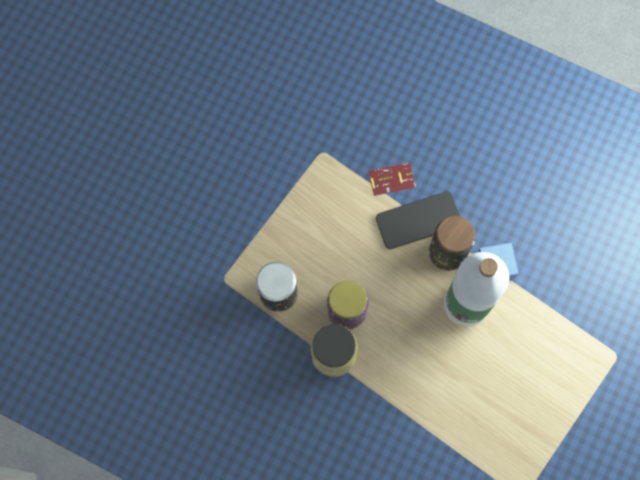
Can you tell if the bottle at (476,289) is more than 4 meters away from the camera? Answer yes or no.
No

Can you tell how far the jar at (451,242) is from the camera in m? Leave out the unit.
1.96

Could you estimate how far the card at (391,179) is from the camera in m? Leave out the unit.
2.14

